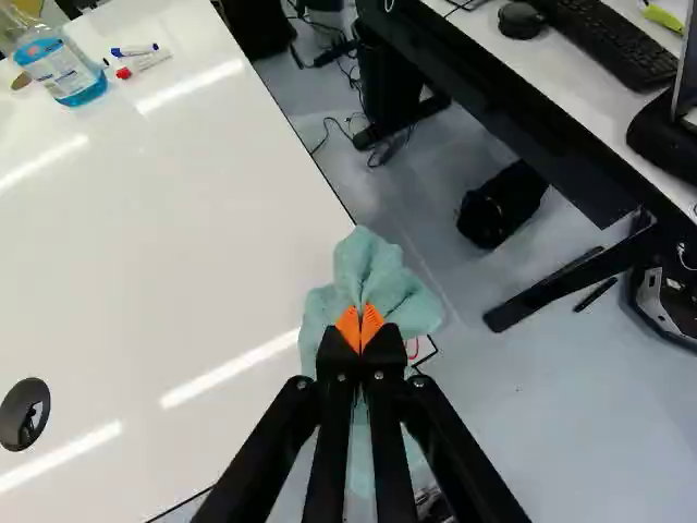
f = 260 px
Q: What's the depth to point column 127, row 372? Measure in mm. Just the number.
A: 306
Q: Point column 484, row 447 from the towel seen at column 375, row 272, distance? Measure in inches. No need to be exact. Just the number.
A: 40
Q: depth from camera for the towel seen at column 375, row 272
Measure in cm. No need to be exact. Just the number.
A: 21
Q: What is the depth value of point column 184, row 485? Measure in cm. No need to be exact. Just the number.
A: 26
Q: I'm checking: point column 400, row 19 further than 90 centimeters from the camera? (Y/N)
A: N
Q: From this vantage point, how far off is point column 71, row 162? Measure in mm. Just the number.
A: 454
